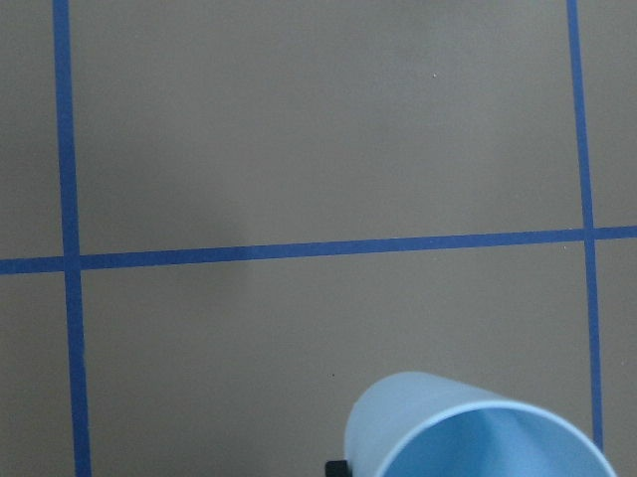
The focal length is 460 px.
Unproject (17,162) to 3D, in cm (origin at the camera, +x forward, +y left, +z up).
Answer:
(30.2, 19.8, 5.1)

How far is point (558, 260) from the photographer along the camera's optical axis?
38.2cm

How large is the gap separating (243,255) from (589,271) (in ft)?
0.946

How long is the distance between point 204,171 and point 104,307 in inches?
4.54

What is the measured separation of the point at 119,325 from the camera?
0.315 m

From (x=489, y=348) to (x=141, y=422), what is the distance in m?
0.266

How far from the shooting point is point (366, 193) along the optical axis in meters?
0.350

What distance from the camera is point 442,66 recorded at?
1.187 feet

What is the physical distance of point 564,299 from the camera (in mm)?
384

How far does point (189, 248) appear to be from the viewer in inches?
12.76

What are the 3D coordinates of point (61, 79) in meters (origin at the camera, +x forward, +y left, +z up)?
(0.308, 0.172, 0.108)

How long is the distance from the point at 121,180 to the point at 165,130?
0.045 metres

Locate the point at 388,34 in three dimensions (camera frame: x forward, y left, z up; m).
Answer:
(0.353, -0.054, 0.158)

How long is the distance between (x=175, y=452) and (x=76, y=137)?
22.7 cm

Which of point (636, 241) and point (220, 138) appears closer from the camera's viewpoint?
point (220, 138)

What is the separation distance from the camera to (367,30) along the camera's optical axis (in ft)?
1.148

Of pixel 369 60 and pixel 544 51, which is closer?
pixel 369 60

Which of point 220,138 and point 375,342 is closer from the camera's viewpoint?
point 220,138

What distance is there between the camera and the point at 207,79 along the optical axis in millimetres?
327

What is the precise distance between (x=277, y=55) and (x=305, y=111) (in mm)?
45

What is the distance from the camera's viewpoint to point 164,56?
1.053 ft
